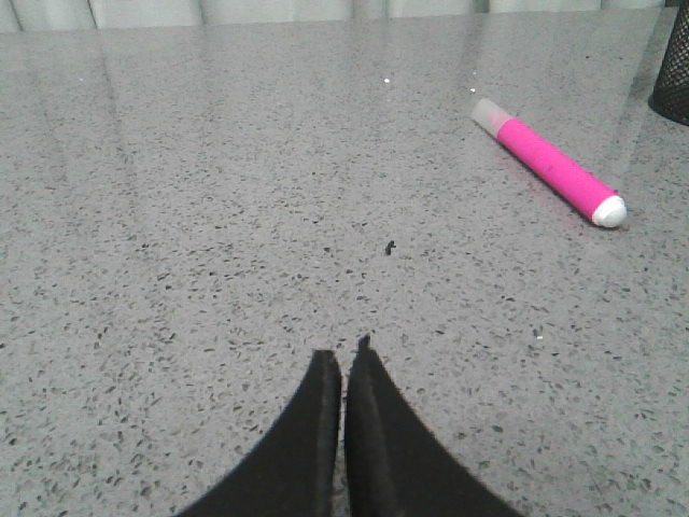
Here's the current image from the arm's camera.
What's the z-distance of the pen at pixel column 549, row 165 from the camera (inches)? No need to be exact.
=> About 11 inches from the camera.
